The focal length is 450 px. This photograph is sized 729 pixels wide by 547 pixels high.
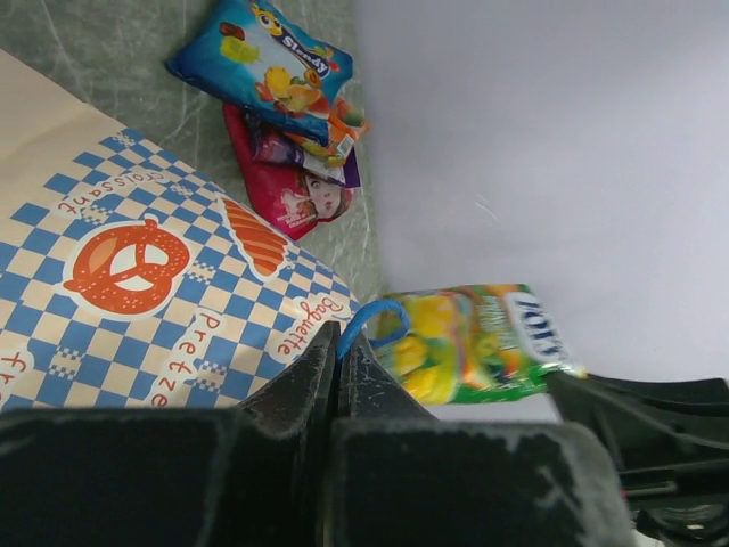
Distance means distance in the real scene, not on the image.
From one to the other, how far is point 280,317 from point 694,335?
76.4 centimetres

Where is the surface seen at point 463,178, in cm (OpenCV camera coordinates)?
(18.2, -18.0, 81.6)

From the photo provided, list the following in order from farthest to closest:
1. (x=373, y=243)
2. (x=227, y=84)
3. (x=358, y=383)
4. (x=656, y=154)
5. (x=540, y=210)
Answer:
(x=373, y=243) → (x=540, y=210) → (x=656, y=154) → (x=227, y=84) → (x=358, y=383)

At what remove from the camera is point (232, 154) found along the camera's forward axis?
0.57 metres

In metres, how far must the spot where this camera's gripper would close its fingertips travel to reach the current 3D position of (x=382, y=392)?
0.05

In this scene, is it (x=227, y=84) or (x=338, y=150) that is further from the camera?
(x=338, y=150)

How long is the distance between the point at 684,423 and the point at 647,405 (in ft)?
0.07

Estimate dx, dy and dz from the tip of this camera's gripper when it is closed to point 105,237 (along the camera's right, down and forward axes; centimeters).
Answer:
(-12.1, -3.7, 5.7)

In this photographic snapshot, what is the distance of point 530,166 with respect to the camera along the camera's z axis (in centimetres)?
75.3

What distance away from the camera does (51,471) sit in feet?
0.12

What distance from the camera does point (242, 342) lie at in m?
0.20

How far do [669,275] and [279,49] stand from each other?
668mm

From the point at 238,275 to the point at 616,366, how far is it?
0.78m

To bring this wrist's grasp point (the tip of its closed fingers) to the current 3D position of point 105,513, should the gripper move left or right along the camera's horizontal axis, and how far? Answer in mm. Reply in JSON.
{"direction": "left", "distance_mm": 22}

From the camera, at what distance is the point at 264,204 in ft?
1.90

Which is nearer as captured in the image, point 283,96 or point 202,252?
point 202,252

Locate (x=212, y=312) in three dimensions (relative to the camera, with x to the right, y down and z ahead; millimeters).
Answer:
(-69, 17, 204)

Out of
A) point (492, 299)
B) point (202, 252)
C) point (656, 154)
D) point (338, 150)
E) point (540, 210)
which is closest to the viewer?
point (202, 252)

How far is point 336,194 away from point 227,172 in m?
0.15

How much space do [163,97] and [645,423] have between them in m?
0.53

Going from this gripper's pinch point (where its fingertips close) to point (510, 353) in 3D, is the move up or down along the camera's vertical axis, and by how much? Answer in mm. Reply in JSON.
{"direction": "down", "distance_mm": 31}

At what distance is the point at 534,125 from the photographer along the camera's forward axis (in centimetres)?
73.1

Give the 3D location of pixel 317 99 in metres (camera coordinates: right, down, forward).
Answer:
(-0.057, -0.217, 0.546)

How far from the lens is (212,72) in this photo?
491 mm

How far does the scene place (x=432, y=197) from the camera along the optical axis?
85.6 centimetres

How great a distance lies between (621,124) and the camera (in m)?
0.67
